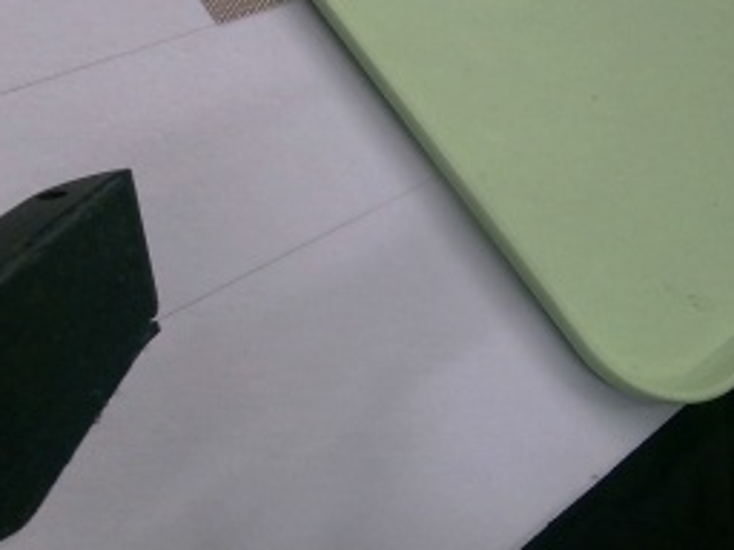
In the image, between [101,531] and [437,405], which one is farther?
[437,405]

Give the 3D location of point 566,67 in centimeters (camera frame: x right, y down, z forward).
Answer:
(7.9, -8.2, 23.8)

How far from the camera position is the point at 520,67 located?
235 millimetres

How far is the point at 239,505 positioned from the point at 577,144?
165mm

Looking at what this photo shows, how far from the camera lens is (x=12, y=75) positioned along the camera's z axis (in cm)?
20.4

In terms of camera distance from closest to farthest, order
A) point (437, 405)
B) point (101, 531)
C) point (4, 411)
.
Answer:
point (4, 411) → point (101, 531) → point (437, 405)

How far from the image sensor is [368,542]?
0.163 m

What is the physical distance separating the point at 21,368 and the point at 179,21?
187 mm

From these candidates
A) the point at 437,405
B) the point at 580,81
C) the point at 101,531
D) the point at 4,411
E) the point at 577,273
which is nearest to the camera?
the point at 4,411

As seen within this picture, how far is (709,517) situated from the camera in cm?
18.7

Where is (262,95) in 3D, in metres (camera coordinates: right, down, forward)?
(-0.036, -0.062, 0.216)

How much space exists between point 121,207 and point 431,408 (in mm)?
118

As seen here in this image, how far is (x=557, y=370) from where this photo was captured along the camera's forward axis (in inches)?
7.46

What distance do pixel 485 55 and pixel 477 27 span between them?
0.015m

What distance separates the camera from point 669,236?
0.213m

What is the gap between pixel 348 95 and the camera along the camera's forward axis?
22.1cm

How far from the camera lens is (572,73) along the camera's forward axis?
237 mm

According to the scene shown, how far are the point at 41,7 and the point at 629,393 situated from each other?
0.757 feet

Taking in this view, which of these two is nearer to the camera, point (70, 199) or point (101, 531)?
point (70, 199)

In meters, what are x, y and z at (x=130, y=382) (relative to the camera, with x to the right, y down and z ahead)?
(-0.062, 0.028, 0.171)

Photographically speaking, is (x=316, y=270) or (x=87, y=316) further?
(x=316, y=270)

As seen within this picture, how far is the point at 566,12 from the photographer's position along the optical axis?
0.822 ft

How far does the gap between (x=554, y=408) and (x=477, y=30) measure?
0.148m
